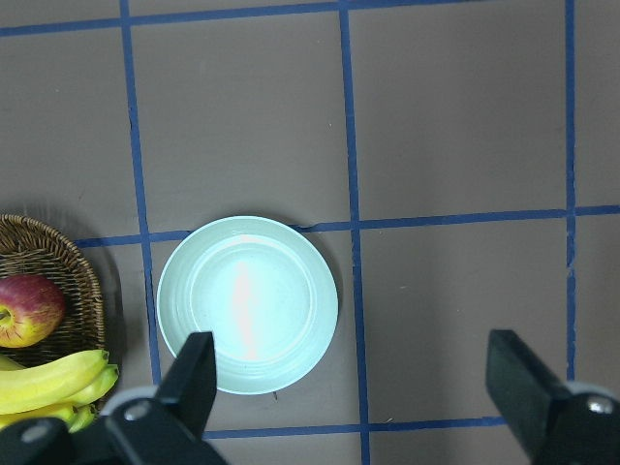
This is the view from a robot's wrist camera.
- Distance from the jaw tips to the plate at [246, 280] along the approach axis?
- Around 13.3 inches to go.
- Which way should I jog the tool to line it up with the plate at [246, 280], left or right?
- From what I can see, left.
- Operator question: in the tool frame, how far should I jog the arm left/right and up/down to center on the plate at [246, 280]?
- Go 3.9 inches to the left and 3.5 inches down.
